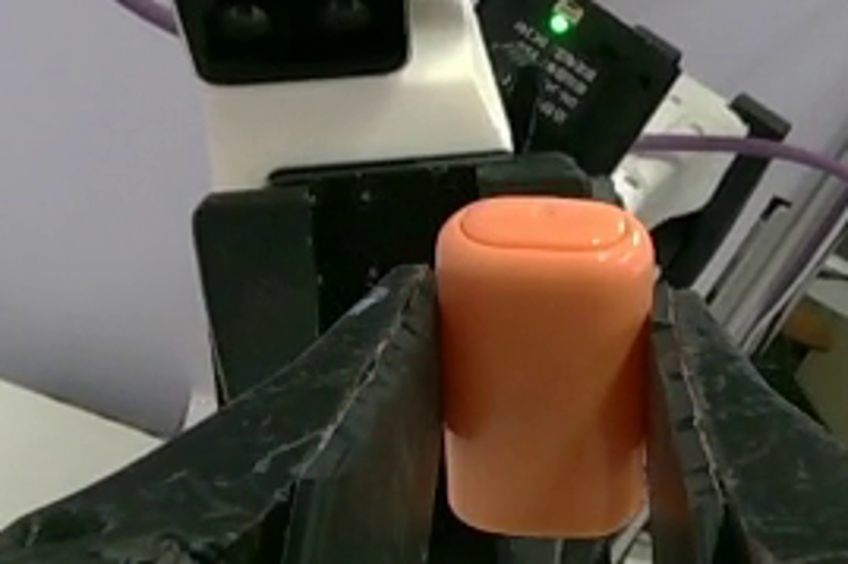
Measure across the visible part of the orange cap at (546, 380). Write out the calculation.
Real span: about 3.9 cm
Endpoints: (546, 200), (546, 537)
Span in pixels = 537 - 200 = 337 px
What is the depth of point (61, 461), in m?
0.70
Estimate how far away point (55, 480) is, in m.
0.68
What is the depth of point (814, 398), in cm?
397.4
